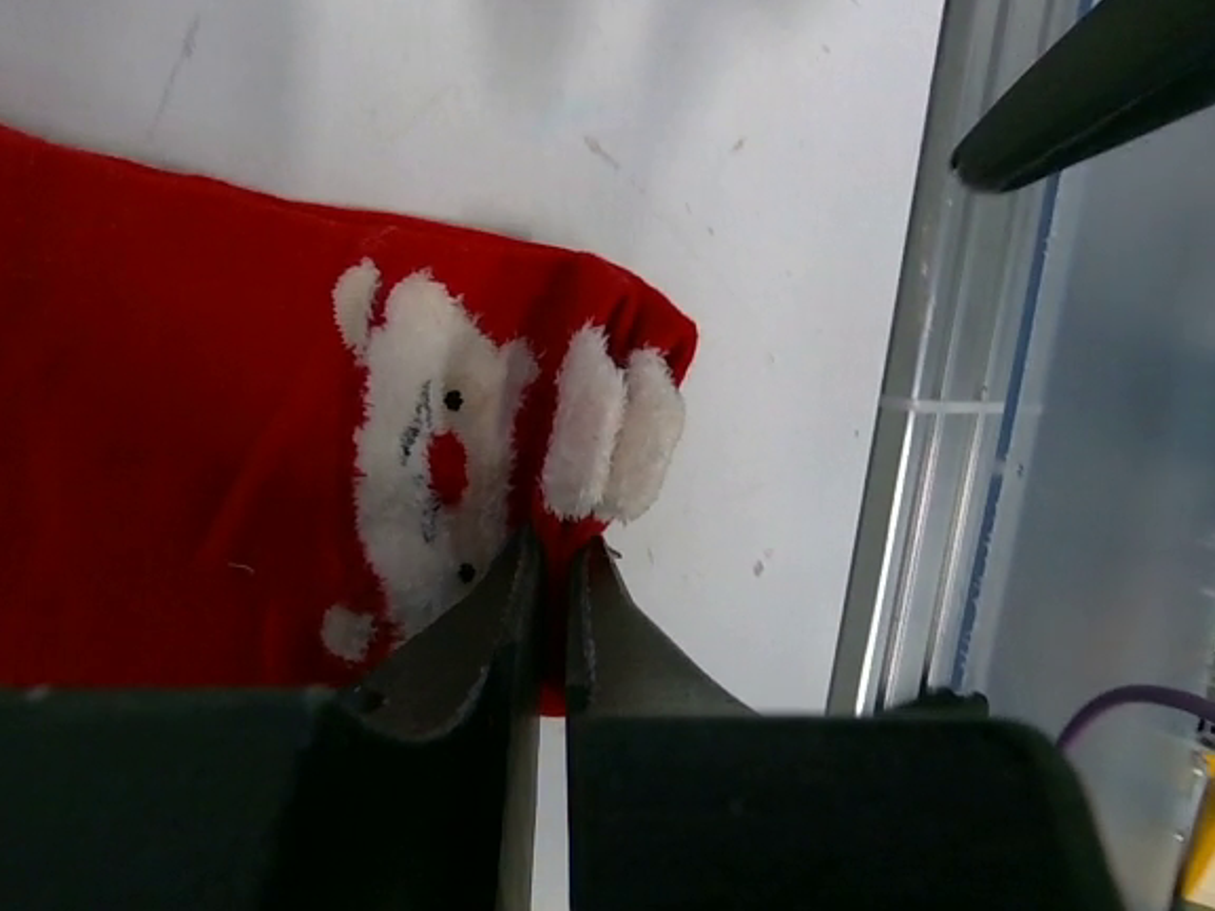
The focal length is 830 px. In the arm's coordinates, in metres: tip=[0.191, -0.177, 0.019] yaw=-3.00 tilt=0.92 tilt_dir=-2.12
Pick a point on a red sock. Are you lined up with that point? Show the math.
Red sock: pixel (241, 431)
Where the gripper would land if lowered vertically: (518, 531)
Offset right in the image ≈ -0.053 m
Offset up in the image ≈ 0.028 m
Image right, in the arm's axes = (cos(yaw), sin(yaw)) = (cos(-3.00), sin(-3.00)) = (-0.990, -0.141)
Image up, in the arm's axes = (-sin(yaw), cos(yaw)) = (0.141, -0.990)
Move = offset right · image right + offset up · image up = -0.053 · (-0.990, -0.141) + 0.028 · (0.141, -0.990) = (0.056, -0.020) m
New position = tip + move = (0.191, -0.177) + (0.056, -0.020) = (0.247, -0.197) m
Distance to move = √(0.056² + (-0.020)²) = 0.059 m
Lined up (within 0.02 m)? 0.059 ≥ 0.02, so no
